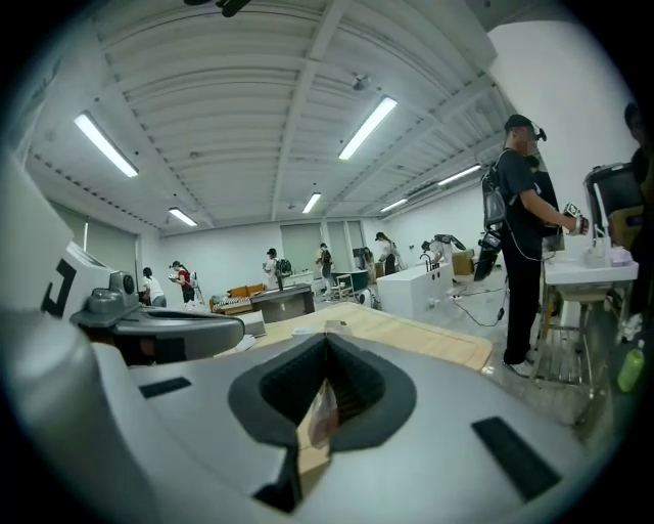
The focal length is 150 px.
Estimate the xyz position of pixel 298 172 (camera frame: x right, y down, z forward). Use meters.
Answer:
(-0.532, -1.768, 2.850)

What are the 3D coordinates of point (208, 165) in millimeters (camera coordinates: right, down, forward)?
(-1883, -1537, 1918)

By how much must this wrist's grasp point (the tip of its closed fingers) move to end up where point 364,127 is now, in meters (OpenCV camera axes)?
(0.483, -1.675, 1.411)

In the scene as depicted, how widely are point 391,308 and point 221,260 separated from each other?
450.0 centimetres

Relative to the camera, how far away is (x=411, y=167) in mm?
3096

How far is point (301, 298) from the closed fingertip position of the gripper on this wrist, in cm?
228.5

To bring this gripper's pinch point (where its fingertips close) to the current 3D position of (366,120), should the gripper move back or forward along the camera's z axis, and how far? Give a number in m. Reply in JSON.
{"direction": "forward", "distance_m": 1.311}

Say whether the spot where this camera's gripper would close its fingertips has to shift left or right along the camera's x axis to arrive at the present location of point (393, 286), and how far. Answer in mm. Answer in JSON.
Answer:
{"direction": "right", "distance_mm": 1058}

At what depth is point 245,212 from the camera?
414.3 centimetres

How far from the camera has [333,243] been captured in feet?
16.31

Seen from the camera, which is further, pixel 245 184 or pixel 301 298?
pixel 245 184

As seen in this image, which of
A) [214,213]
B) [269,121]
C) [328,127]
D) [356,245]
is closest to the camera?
[269,121]

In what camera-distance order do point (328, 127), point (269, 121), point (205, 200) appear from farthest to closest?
1. point (205, 200)
2. point (328, 127)
3. point (269, 121)

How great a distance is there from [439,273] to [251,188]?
13.431 ft

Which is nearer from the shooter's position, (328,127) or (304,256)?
(328,127)

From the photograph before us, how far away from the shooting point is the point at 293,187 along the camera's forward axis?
342.7 centimetres

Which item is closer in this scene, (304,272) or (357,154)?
(357,154)

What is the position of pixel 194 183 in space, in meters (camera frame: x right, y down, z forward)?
(-2.449, -1.435, 2.210)

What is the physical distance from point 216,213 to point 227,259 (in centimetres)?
134.2

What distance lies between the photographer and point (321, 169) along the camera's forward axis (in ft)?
9.45

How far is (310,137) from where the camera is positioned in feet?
6.41

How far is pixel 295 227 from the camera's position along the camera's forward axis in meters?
4.78

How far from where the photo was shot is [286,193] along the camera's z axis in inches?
143.72

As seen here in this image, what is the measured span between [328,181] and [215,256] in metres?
3.76

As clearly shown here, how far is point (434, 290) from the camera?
7.291 feet

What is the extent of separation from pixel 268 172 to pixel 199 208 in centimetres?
193.3

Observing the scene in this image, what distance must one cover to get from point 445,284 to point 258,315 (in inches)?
119.53
